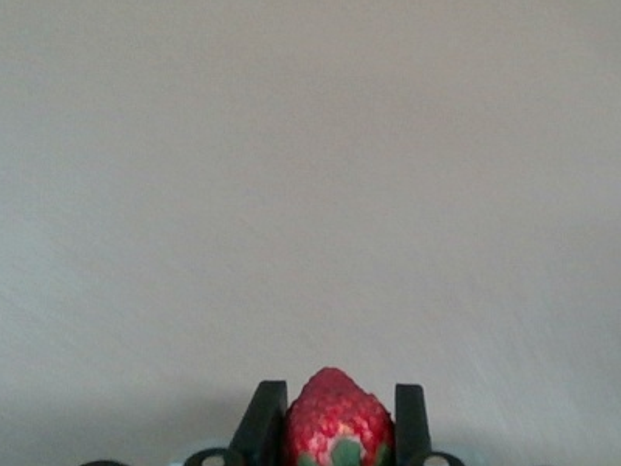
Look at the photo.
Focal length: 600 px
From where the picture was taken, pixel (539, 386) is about 23.1 centimetres away.
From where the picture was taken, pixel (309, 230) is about 24.7 centimetres away.
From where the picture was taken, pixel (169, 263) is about 24.2 centimetres away.
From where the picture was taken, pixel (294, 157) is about 25.5 centimetres away.
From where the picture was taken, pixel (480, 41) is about 27.3 centimetres away.
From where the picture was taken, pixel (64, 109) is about 26.0 centimetres away.
